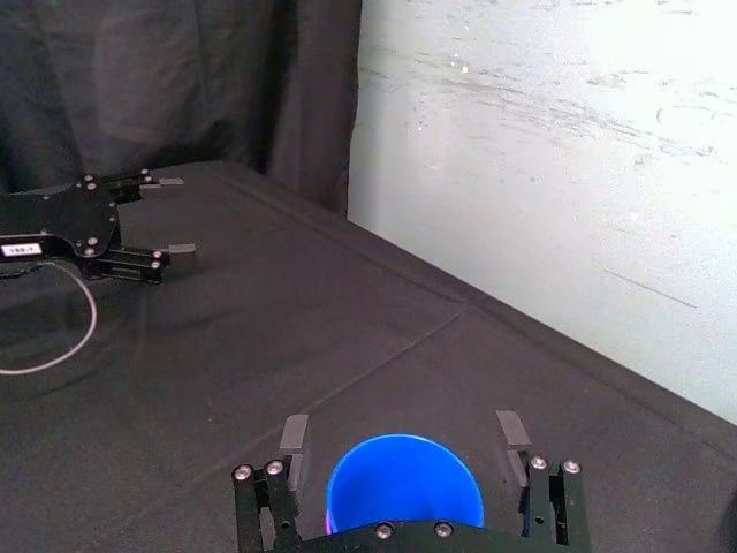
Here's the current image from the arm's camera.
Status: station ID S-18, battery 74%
Q: Report the depth difference of the spot at (616, 297) with respect to the spot at (418, 325). Give it in cm. A rough figure will do. Just the number.
A: 21
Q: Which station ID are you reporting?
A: Station S-18.
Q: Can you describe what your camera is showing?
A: I see a blue, round, cup-like object near my gripper on a black cloth-covered surface, with another black robot gripper at the left, a dark curtain behind it and a scuffed pale wall on the right.
Q: How far is the dark curtain @ (174, 82) located from the spot at (61, 504)? Give it in cm. A rough figure will do. Just the number.
A: 63
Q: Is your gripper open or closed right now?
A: My gripper is open.
Q: Which one's further back, the spot at (647, 205) or the dark curtain @ (174, 82)?
A: dark curtain @ (174, 82)
